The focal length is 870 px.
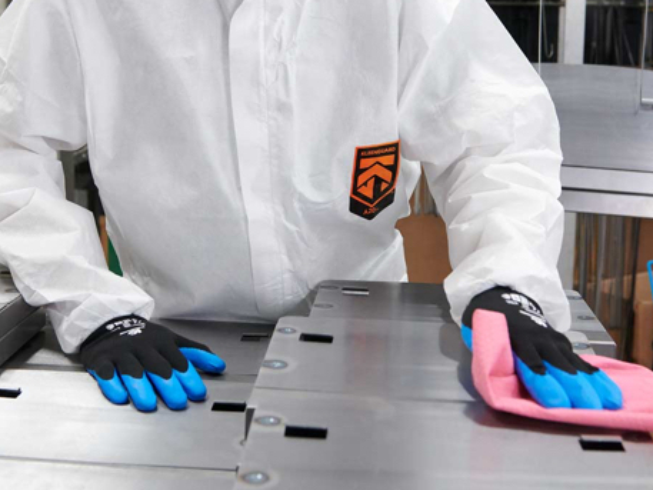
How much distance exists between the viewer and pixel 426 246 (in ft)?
10.00

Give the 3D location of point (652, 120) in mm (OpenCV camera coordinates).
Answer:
(843, -322, 2264)

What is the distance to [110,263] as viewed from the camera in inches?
96.3

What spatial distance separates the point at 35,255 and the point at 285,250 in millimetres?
334

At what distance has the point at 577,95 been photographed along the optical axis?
226cm

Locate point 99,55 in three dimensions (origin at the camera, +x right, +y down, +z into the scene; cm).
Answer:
(-31, -26, 119)

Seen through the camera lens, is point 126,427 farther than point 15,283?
No

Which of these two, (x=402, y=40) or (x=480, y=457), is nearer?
(x=480, y=457)

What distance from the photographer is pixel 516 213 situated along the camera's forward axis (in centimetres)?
108

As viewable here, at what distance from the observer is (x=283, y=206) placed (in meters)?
1.21

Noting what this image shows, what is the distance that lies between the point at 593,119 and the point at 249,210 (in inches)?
53.8

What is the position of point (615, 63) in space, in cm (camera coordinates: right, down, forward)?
(104, -65, 314)

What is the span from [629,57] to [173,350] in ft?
8.44

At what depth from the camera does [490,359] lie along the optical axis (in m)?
0.77

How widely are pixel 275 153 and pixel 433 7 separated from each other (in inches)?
11.7

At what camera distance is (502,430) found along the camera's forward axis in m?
0.71

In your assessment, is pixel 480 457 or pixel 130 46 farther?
pixel 130 46

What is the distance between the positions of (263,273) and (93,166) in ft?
0.94

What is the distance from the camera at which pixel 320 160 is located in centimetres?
124

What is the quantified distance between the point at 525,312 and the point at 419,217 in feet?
6.99

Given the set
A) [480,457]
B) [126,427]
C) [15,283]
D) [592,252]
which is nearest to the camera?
[480,457]

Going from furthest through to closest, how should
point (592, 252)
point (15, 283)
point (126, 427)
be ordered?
point (592, 252)
point (15, 283)
point (126, 427)

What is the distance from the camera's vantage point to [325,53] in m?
1.21
